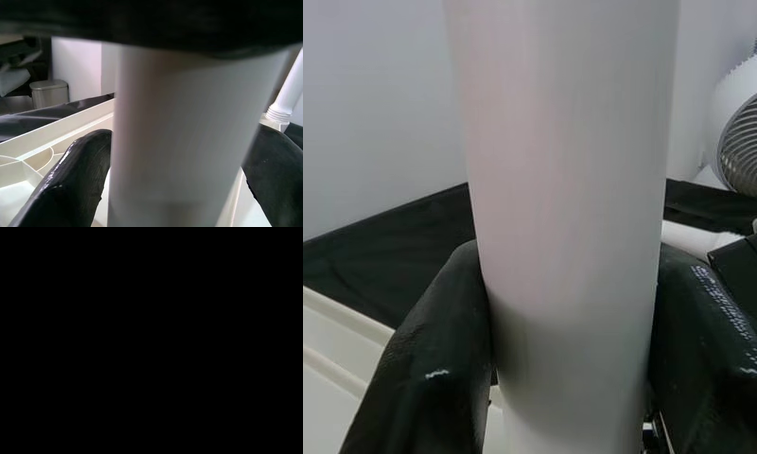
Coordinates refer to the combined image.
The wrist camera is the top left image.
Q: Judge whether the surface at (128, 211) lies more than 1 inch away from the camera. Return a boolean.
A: true
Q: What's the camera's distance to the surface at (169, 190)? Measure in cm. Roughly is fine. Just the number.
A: 6
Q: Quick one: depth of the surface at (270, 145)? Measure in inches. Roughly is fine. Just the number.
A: 3
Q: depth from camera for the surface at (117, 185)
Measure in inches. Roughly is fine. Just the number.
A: 3
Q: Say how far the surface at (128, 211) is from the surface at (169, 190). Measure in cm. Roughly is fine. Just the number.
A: 2
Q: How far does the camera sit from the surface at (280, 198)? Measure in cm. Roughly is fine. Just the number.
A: 6
